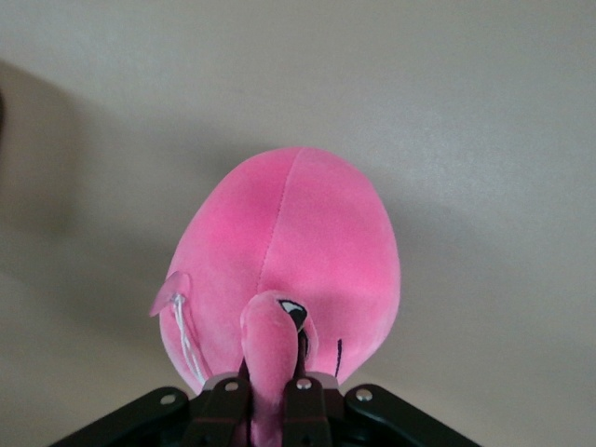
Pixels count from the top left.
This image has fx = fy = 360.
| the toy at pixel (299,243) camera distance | 6.8 inches |
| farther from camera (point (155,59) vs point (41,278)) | point (41,278) |
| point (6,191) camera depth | 17.4 inches |
